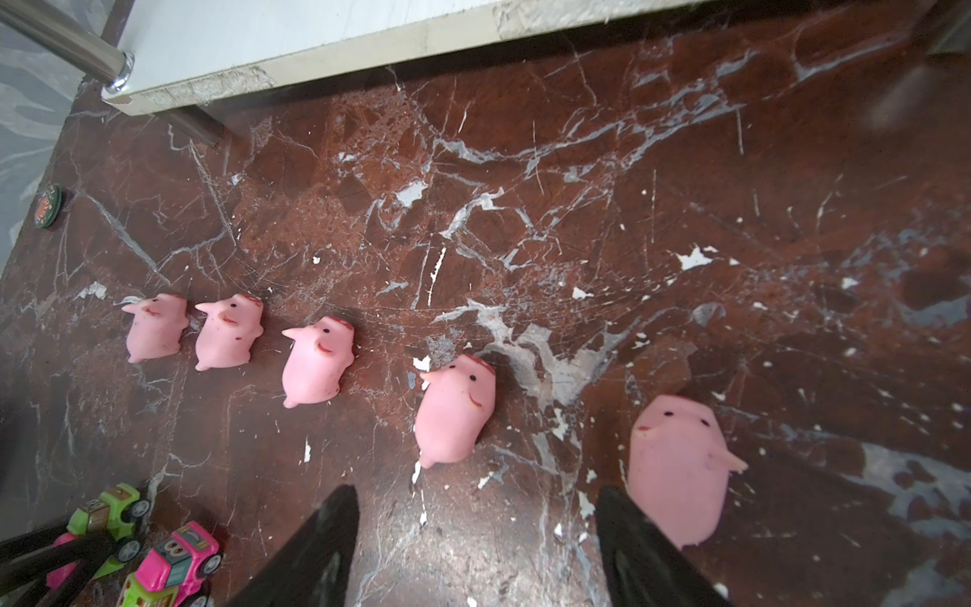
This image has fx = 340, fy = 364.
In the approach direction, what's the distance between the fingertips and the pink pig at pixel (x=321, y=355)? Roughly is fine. 9 cm
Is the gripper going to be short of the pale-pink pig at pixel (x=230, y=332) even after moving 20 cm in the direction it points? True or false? False
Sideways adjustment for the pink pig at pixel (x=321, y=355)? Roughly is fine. Left by 8 cm
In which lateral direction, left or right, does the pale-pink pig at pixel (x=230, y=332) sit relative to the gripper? Left
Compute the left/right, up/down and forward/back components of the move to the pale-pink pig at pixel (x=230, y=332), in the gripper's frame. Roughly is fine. Left by 15 cm, down by 2 cm, forward by 12 cm
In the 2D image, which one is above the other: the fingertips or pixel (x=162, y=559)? The fingertips
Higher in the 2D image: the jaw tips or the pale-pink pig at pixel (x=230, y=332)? The pale-pink pig at pixel (x=230, y=332)
